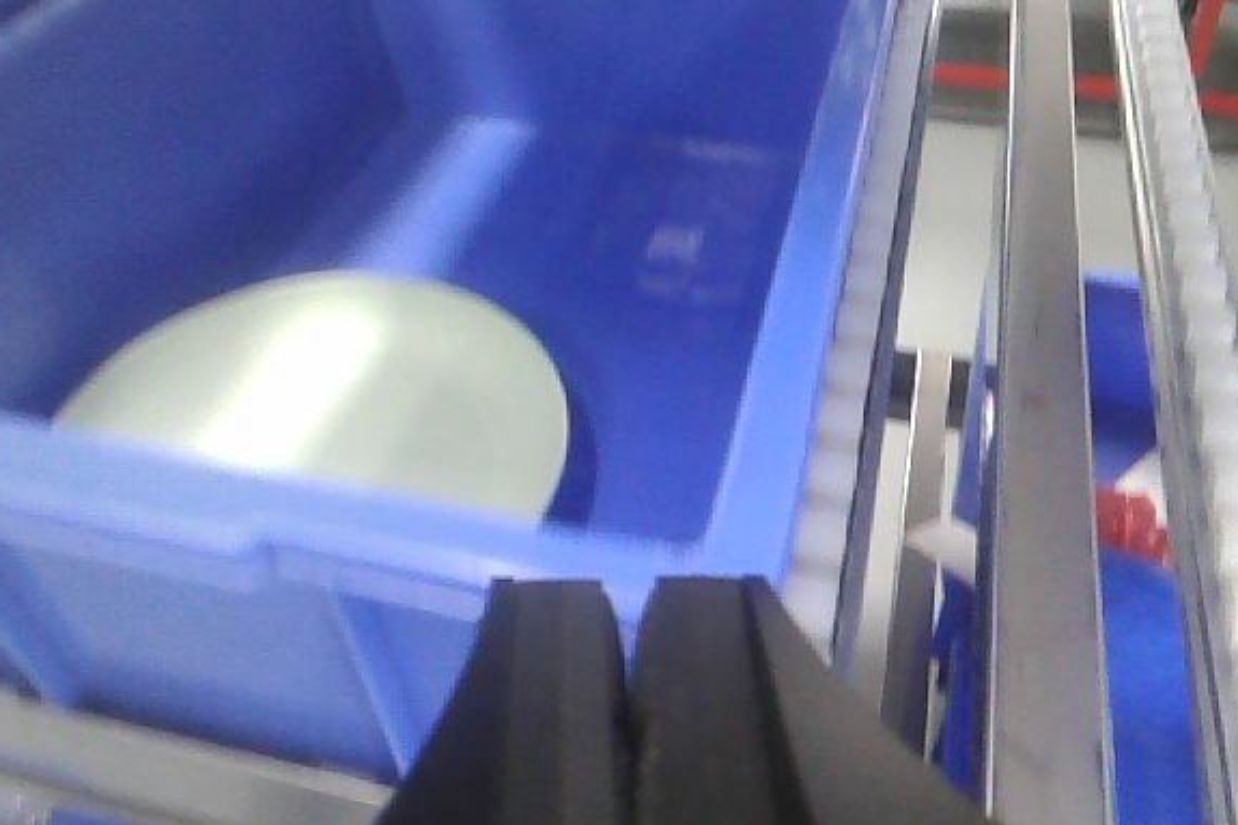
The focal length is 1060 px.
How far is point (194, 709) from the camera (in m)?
0.362
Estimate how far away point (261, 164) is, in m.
0.593
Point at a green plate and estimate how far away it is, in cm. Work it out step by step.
Pixel: (319, 399)
Endpoints: (137, 338), (569, 417)
Apparent size = √((569 - 137)² + (417 - 338)²) = 439 px
True size ≈ 20.5 cm
Depth = focal length · true size / apparent size = 1060 · 20.5 / 439 = 49.5 cm
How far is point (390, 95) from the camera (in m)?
0.698
